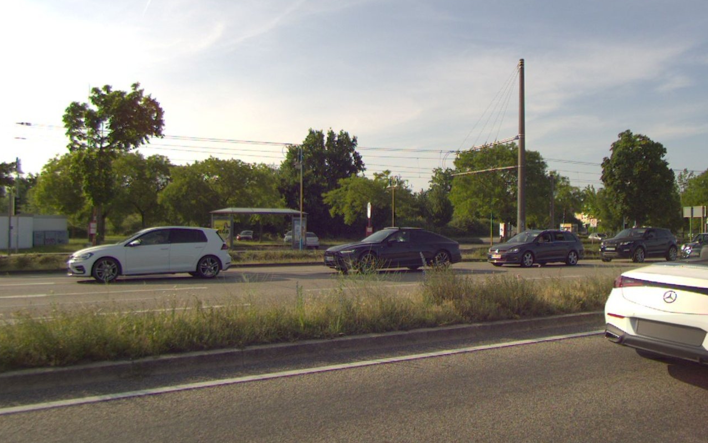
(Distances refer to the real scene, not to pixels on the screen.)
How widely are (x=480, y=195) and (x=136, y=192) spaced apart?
3163cm

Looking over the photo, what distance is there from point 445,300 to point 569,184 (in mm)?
55324

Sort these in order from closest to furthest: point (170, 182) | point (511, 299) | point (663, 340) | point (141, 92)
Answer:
point (663, 340) < point (511, 299) < point (141, 92) < point (170, 182)

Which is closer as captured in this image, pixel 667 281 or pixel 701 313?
pixel 701 313

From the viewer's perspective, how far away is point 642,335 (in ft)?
13.0

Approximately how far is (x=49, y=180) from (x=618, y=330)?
54.7 m

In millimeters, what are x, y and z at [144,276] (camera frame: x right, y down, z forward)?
(-5622, 1432, 14788)

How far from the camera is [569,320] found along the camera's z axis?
4461mm

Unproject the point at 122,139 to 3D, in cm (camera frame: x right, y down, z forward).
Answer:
(-852, -293, 2025)

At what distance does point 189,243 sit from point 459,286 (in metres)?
9.50

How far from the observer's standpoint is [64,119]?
19944 mm

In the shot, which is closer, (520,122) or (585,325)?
(585,325)

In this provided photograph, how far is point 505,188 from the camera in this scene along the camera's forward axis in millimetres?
52486

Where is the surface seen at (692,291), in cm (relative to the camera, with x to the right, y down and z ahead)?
(254, 51, 407)

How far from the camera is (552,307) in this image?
461cm

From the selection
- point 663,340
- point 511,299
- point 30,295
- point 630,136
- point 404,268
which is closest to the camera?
point 663,340

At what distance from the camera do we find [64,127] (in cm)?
2003

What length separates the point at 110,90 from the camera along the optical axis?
1938 cm

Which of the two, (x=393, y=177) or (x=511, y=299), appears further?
(x=393, y=177)

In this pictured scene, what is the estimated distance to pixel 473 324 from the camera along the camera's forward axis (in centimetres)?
694

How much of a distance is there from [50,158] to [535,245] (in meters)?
47.2

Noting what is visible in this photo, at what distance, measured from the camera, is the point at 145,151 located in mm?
51488

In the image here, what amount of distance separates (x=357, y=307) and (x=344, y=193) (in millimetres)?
45258
